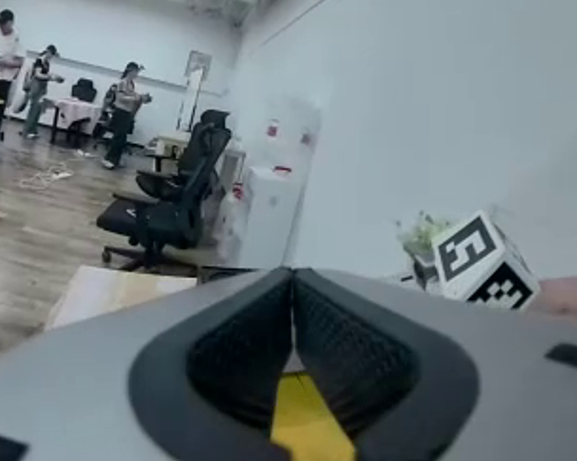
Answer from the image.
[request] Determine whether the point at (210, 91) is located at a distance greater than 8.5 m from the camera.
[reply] nope
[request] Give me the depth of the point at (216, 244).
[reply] around 2.56 m
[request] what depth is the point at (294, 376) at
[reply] around 0.48 m
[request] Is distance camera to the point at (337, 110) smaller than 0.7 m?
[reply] nope
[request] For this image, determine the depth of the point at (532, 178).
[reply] around 0.60 m
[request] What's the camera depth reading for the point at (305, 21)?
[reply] around 1.86 m
